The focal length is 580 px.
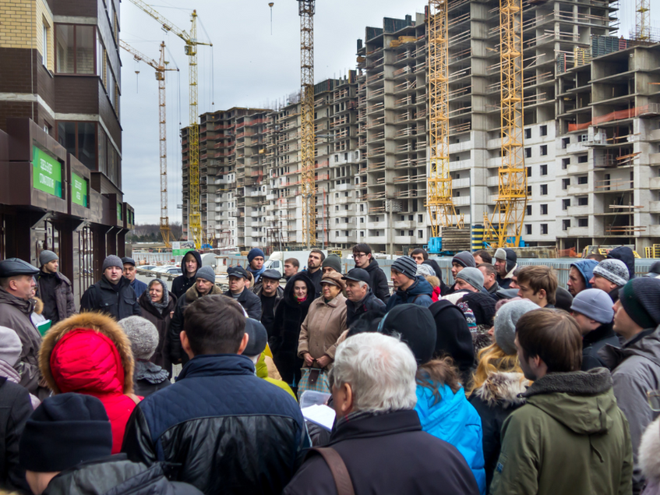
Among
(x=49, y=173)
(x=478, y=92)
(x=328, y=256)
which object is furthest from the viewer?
(x=478, y=92)

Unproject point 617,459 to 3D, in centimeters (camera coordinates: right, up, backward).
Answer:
(137, -101, -276)

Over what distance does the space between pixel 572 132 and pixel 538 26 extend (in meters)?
15.0

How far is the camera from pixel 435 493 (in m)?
2.15

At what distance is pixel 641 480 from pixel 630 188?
2350 inches

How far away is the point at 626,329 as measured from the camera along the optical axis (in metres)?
3.73

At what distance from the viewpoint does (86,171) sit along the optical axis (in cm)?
1623

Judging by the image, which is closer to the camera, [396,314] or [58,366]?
[58,366]

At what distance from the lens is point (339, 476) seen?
2047mm

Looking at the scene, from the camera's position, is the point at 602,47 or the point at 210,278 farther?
the point at 602,47

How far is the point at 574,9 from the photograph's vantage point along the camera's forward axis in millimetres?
67956

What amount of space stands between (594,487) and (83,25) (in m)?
20.6

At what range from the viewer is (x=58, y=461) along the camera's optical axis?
1.99 meters

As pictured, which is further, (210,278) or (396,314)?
(210,278)

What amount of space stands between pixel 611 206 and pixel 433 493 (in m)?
60.5

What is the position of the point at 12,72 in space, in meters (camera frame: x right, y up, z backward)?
(-7.95, 4.38, -14.50)

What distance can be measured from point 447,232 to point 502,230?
40.4ft

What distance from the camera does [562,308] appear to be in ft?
18.6

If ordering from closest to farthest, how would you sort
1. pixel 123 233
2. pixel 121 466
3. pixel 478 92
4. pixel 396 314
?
pixel 121 466
pixel 396 314
pixel 123 233
pixel 478 92

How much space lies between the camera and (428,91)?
7788 cm

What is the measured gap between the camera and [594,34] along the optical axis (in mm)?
70645

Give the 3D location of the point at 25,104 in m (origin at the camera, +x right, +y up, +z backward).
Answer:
(-7.81, 3.66, -14.87)

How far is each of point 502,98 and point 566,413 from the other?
7045 centimetres
